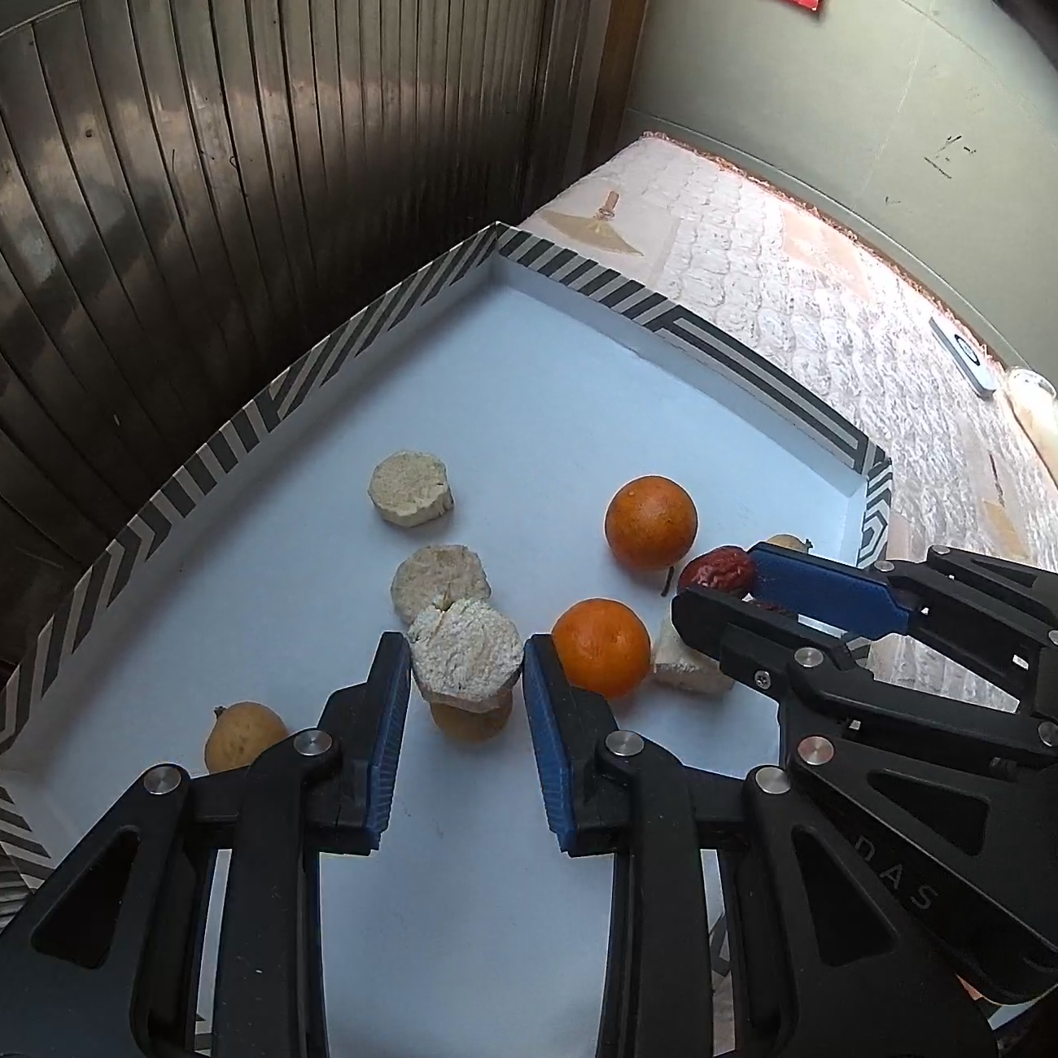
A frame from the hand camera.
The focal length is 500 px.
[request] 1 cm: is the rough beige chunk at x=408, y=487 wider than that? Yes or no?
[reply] Yes
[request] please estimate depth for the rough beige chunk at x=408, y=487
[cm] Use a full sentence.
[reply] The rough beige chunk at x=408, y=487 lies at roughly 16.8 cm from the camera.
